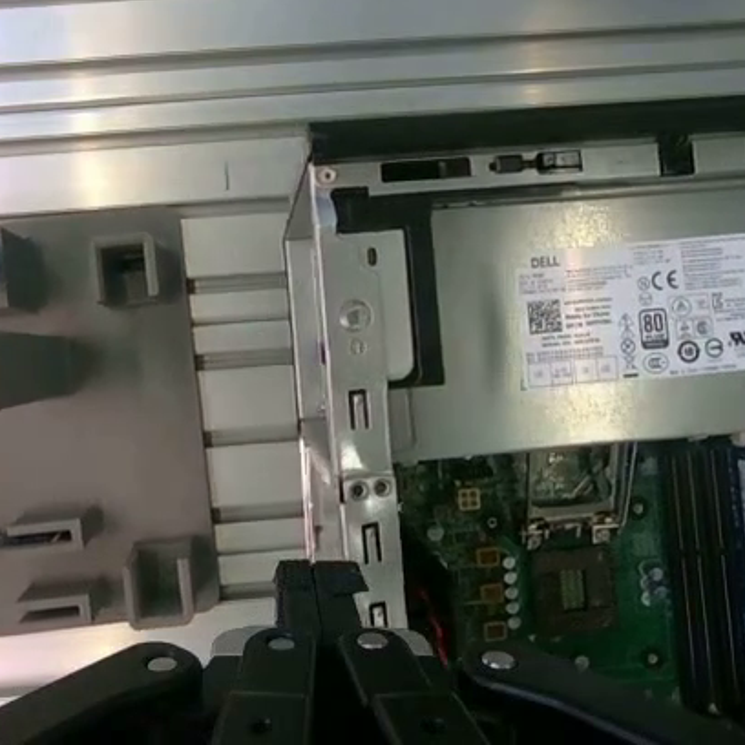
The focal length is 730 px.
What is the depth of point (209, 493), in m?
0.369
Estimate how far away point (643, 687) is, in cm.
35.8
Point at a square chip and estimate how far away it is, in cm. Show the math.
Position in the image: (574, 594)
Opposite edges: (571, 550), (577, 630)
Size in pixels = √((577 - 571)² + (630 - 550)²) = 80 px
Physical size ≈ 4.0 cm
Depth = focal length · physical size / size in pixels = 730 · 4.0 / 80 = 36.5 cm
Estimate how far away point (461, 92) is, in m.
0.387
